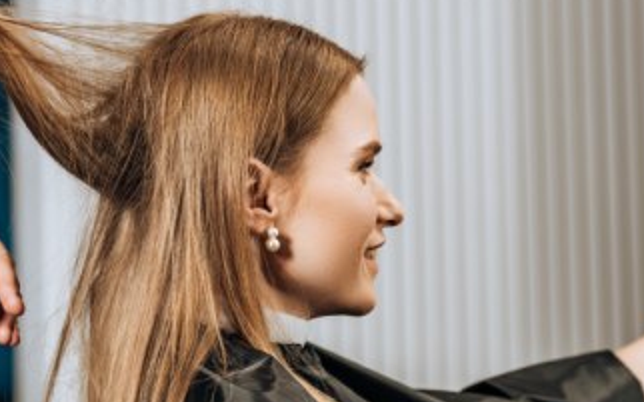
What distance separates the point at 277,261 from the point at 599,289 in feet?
7.48

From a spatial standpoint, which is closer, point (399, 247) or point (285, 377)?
point (285, 377)

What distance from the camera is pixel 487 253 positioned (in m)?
4.04

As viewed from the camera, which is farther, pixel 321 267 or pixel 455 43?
pixel 455 43

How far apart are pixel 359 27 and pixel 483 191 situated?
45 cm

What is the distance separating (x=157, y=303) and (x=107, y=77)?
0.84 feet

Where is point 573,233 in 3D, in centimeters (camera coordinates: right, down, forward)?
(55, 7, 407)

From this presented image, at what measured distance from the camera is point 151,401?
1.70m

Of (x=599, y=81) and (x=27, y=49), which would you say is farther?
(x=599, y=81)

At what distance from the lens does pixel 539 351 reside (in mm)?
4032

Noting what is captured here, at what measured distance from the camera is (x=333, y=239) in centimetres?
187

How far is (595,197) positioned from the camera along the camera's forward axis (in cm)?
408

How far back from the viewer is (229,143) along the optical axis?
1.82 m

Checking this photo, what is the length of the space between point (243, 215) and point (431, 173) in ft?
7.36

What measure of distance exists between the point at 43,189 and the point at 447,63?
92cm

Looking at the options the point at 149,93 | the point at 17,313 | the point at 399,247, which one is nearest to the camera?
the point at 17,313

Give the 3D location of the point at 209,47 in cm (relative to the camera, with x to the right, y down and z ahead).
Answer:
(-11, -16, 188)

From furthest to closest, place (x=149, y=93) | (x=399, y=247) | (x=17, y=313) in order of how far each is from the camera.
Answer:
(x=399, y=247), (x=149, y=93), (x=17, y=313)

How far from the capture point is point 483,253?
13.2ft

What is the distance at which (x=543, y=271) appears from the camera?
4048 millimetres

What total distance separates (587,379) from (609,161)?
2091mm

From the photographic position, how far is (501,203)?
4.05 m

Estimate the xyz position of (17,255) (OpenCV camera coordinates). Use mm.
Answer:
(-661, 117, 3976)
